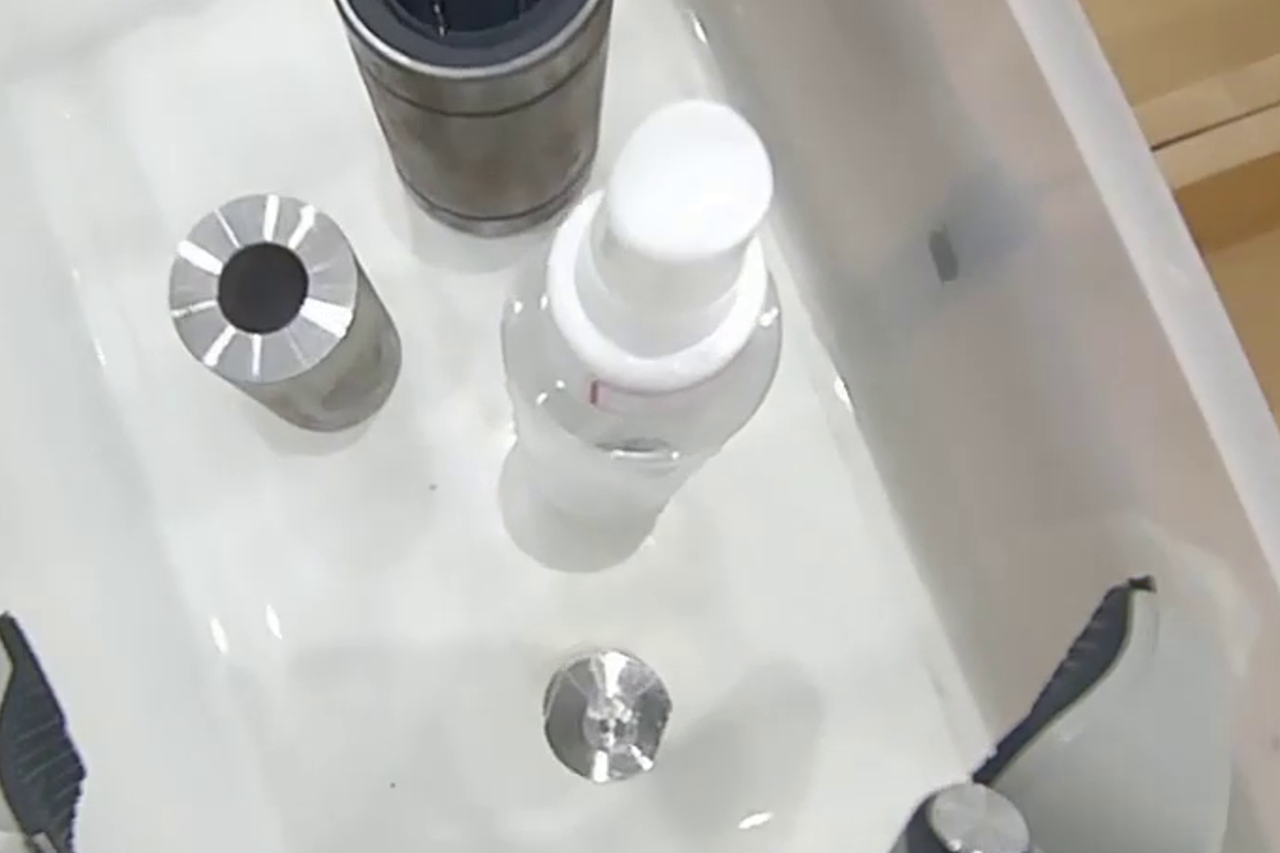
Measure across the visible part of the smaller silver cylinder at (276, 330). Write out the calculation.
Physical size ≈ 3.6 cm
Edge pixels: (239, 387), (343, 232)
Size in pixels = sqrt((343 - 239)^2 + (387 - 232)^2) = 187 px
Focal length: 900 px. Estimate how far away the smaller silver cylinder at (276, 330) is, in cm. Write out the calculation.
Depth = focal length * physical size / size in pixels = 900 * 3.6 / 187 = 17.3 cm
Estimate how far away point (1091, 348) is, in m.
0.14
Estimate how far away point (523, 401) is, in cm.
13.3
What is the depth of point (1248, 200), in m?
0.18
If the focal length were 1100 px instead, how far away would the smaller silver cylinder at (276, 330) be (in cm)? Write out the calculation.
Depth = focal length * physical size / size in pixels = 1100 * 3.6 / 187 = 21.2 cm
